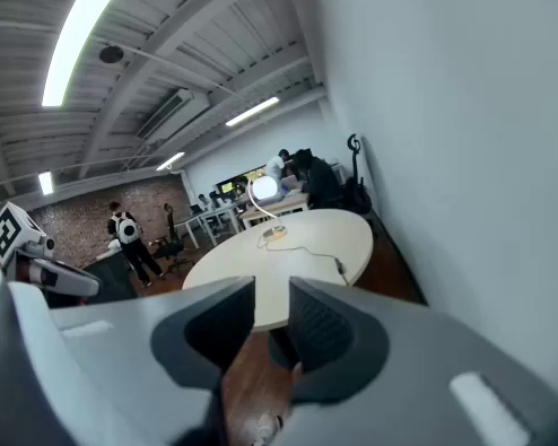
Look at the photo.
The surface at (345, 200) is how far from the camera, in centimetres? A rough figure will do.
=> About 168 cm from the camera.
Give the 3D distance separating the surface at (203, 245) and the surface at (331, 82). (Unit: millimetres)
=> It comes to 4094 mm.
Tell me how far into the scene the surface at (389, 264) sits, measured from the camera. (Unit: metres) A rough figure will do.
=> Depth: 1.41 m.
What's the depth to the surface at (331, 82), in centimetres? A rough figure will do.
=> 190 cm.
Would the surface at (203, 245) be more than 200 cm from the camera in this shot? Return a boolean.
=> true
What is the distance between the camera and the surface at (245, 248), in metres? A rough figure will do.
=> It's 0.97 m away.
